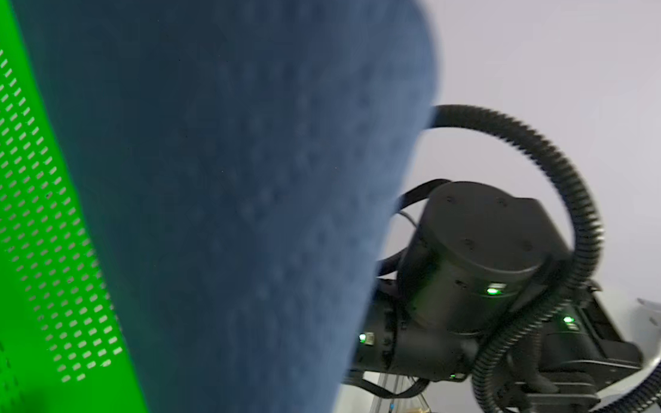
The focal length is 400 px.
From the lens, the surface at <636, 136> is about 71.0 centimeters away.
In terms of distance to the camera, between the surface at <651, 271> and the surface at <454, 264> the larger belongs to the surface at <651, 271>.
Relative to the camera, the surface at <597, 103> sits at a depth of 71.4 centimeters.
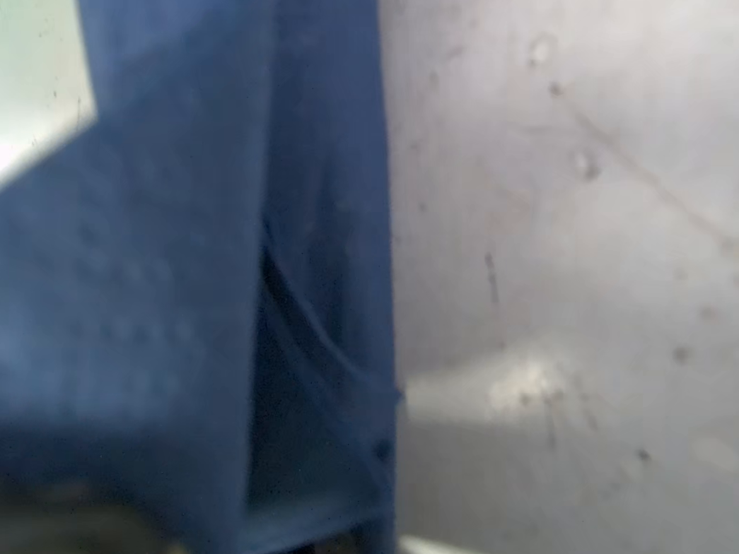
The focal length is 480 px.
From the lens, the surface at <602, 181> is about 5.7 centimeters away.
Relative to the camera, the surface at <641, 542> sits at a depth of 6.4 centimeters.
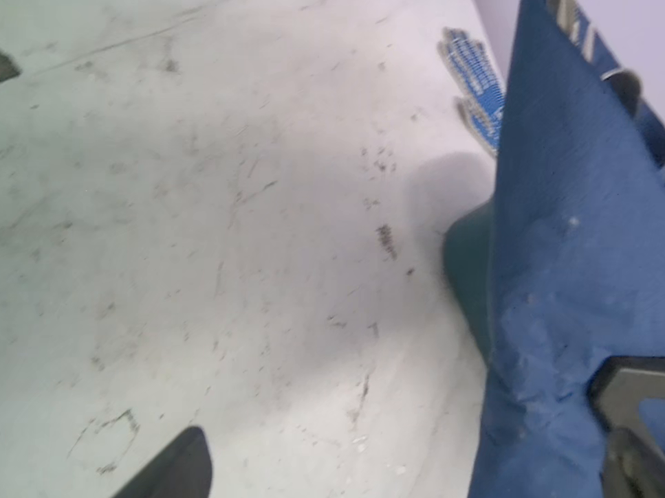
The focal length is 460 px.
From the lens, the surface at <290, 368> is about 28.4 centimeters away.
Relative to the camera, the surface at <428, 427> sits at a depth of 34.0 centimeters.
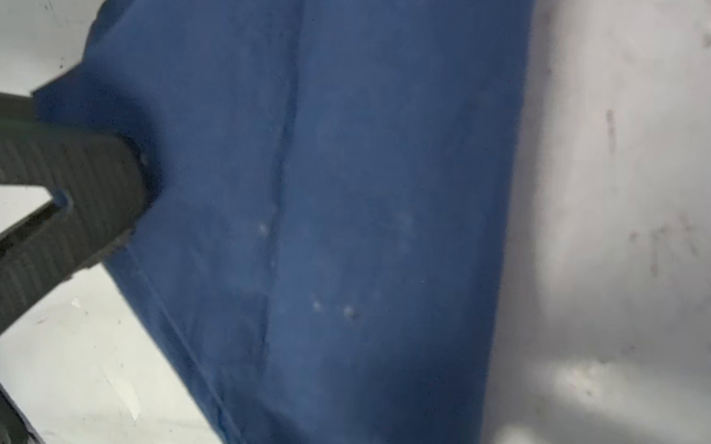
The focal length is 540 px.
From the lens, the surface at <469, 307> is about 10.2 centimeters away.
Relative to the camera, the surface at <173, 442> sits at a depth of 20.1 centimeters.
